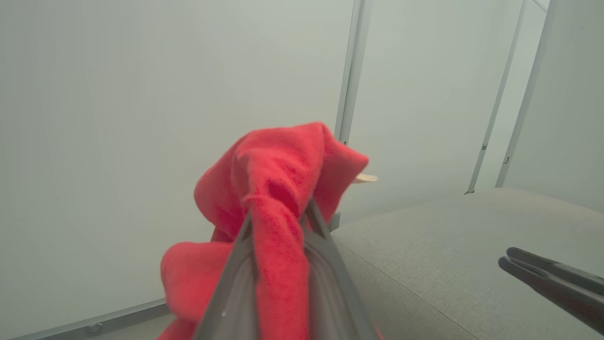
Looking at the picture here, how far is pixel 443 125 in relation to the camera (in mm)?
1267

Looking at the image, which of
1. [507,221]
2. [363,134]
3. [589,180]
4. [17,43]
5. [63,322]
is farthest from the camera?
[589,180]

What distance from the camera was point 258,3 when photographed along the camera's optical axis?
0.662 meters

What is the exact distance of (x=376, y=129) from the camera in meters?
1.042

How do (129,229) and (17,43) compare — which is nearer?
(17,43)

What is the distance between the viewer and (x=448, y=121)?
4.193ft

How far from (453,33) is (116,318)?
1.481m

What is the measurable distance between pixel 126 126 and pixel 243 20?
365 mm

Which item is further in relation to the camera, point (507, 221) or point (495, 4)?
point (495, 4)

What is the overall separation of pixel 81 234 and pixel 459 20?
1.423 meters

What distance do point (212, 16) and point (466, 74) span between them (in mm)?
1115

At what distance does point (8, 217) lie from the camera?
0.486m

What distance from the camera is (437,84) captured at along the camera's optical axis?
1146 mm

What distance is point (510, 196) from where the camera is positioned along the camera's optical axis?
105.3cm

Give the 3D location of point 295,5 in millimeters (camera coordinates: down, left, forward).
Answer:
(-426, 17, 719)

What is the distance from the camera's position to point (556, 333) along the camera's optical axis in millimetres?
397

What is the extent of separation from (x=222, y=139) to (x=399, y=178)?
817 millimetres

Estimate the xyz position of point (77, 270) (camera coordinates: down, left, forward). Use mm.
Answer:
(232, 515, 585)

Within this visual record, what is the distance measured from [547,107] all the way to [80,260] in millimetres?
1820

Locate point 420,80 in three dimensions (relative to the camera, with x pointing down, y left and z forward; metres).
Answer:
(-0.344, -0.454, 1.082)

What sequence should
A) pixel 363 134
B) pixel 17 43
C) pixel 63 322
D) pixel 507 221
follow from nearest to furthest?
1. pixel 17 43
2. pixel 63 322
3. pixel 507 221
4. pixel 363 134

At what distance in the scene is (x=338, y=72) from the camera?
867 millimetres

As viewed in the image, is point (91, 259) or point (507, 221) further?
point (507, 221)
